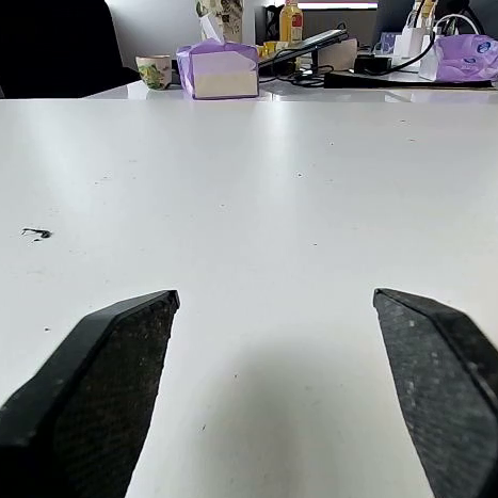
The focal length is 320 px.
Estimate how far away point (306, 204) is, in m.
0.207
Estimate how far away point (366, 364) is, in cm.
10.7
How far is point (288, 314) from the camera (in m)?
0.127
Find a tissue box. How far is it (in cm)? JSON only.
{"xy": [221, 69], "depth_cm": 48.0}
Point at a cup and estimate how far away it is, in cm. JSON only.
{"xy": [156, 69], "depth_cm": 57.7}
